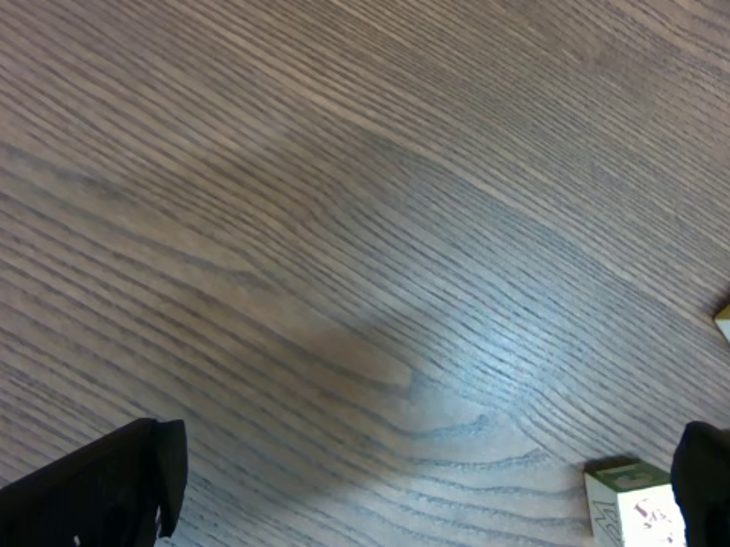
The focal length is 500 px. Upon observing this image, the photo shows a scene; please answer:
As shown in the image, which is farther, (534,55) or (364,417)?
(534,55)

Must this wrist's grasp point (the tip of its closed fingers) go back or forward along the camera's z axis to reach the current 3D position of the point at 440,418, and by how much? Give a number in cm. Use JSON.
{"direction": "forward", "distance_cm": 12.3}

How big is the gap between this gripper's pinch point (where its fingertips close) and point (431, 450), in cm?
13.1

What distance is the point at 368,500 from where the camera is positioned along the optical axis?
0.700 ft

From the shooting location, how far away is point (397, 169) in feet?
0.752

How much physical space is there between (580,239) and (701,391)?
9.6cm

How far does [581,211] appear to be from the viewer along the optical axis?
9.10 inches

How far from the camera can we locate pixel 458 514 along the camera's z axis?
0.702ft

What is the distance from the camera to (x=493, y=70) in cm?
23.7

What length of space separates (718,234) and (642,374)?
83 millimetres

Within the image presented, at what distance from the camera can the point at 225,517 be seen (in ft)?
0.689

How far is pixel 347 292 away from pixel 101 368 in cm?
10.6

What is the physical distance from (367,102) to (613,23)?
0.448 ft

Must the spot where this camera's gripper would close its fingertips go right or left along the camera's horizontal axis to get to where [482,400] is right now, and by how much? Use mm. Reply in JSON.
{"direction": "right", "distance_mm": 45}

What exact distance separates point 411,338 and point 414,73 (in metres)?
0.125

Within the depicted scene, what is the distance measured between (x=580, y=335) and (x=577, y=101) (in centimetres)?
11.6

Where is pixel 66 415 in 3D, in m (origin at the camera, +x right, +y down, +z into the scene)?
(-0.121, 0.058, 0.212)

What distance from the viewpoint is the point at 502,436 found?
21.8cm

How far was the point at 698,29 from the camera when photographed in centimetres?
24.5

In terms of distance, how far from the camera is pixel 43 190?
22.1cm

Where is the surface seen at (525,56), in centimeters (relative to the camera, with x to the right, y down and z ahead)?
(8.0, -10.8, 23.8)

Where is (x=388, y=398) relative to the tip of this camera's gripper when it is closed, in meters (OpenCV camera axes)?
(0.003, 0.021, 0.123)

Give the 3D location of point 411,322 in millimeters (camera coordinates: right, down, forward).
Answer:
(21, 22, 222)

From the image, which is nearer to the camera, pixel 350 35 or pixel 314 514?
pixel 314 514

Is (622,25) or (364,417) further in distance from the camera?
(622,25)
